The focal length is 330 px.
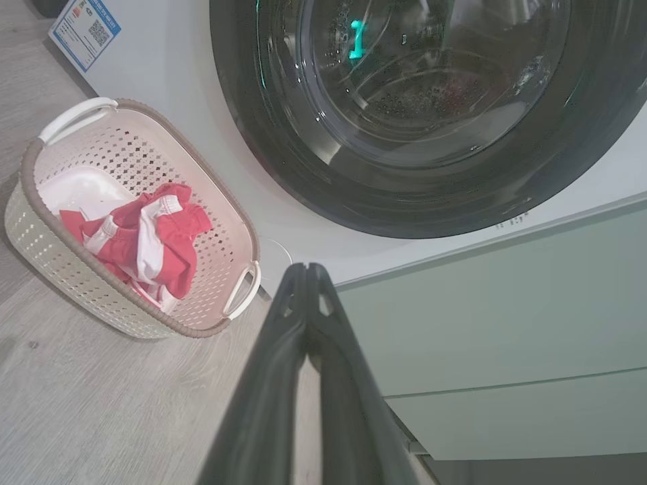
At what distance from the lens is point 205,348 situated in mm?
590

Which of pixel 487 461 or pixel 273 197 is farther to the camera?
pixel 487 461

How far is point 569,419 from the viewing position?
81.0 cm

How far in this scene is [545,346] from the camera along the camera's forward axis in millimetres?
675

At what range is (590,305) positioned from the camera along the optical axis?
58.8 cm

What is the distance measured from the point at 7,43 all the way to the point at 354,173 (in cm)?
55.3

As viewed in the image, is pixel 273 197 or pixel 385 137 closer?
pixel 385 137

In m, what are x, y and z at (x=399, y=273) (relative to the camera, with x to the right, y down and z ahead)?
(0.147, 0.060, 0.637)

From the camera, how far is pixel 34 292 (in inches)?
15.69

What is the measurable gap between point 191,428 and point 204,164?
0.423 meters

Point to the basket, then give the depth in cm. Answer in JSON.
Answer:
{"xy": [54, 236], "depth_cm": 32.7}

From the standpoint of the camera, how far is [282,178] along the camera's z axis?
49.3cm

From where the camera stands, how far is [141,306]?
35.7cm

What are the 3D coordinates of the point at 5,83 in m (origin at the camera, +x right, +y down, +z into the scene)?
(-0.453, -0.228, 0.447)

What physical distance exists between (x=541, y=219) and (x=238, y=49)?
48.6cm

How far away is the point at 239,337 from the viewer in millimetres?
670

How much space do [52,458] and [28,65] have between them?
1.824 ft

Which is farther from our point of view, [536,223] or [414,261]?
[414,261]
